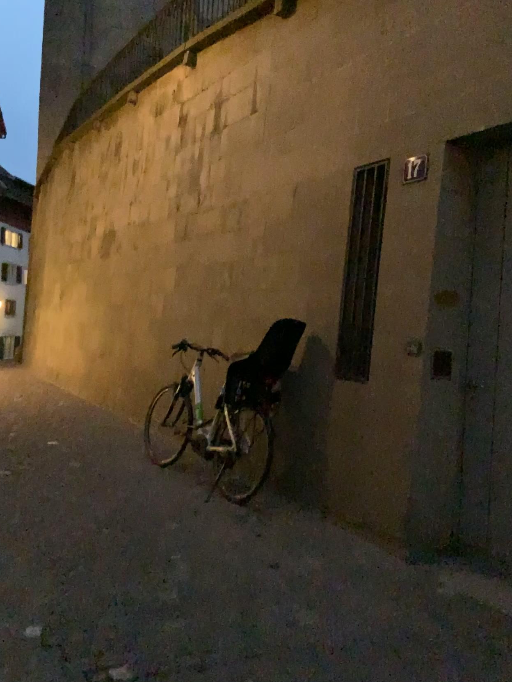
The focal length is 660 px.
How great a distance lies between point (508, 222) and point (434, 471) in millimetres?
1460

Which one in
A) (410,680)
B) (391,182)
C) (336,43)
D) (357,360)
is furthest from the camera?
(336,43)

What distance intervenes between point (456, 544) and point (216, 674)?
1888 mm

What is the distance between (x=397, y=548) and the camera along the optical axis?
3787mm

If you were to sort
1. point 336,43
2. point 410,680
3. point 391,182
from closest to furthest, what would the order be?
1. point 410,680
2. point 391,182
3. point 336,43

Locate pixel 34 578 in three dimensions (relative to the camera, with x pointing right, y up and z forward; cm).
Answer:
(-108, -116, 323)

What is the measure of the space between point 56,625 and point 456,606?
180 centimetres

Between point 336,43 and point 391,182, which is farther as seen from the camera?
point 336,43

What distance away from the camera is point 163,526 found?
4.03 m

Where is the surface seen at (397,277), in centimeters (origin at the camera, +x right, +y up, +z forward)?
(85, 38, 394)

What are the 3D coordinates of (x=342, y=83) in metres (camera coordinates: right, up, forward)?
(0.61, 1.82, 4.57)

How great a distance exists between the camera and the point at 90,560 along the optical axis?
3.48 metres

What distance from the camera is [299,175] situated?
4936mm

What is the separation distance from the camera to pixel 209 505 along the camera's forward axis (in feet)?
14.7

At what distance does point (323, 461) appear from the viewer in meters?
4.53

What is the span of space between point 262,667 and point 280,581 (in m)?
0.80

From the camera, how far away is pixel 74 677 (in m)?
2.40

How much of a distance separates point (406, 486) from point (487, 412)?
61cm

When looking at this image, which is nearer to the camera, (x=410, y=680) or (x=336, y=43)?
(x=410, y=680)

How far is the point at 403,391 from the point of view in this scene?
3809 millimetres

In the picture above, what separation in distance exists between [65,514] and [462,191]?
311 cm

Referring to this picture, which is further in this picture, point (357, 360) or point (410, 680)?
point (357, 360)

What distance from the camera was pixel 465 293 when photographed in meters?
3.73
